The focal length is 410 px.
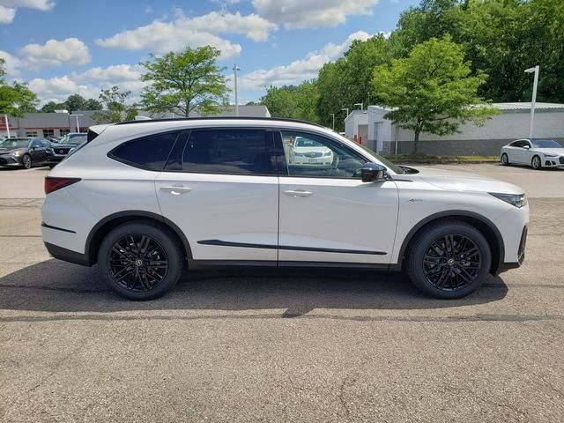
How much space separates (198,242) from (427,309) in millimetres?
2364

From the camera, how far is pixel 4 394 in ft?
9.01

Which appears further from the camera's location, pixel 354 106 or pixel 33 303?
pixel 354 106

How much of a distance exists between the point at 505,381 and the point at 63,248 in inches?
163

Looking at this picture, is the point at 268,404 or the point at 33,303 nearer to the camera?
the point at 268,404

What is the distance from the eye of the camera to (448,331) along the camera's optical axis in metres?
3.58

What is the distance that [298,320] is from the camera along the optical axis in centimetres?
380

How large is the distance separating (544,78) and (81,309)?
1628 inches

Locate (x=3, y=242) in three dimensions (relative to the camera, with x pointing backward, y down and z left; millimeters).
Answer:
(-6605, 499, 4436)

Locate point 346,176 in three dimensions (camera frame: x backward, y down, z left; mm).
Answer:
(-4160, -350, -651)

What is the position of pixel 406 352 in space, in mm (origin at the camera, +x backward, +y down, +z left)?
(-3238, 1106, -975)

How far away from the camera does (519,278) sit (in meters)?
4.92

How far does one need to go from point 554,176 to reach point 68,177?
668 inches

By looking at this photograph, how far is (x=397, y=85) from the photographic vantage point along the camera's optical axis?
75.5ft

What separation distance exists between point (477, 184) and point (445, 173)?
52 centimetres

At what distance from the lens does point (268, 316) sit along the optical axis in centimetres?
388

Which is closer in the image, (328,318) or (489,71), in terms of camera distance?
(328,318)

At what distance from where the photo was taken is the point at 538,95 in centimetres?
3538

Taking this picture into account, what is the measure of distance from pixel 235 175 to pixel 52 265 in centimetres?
304

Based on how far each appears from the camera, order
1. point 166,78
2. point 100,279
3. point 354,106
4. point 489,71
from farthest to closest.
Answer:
1. point 354,106
2. point 489,71
3. point 166,78
4. point 100,279

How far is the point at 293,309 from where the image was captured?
4031 millimetres

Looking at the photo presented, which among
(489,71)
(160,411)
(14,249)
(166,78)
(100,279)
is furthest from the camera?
(489,71)

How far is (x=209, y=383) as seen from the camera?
2.87 metres
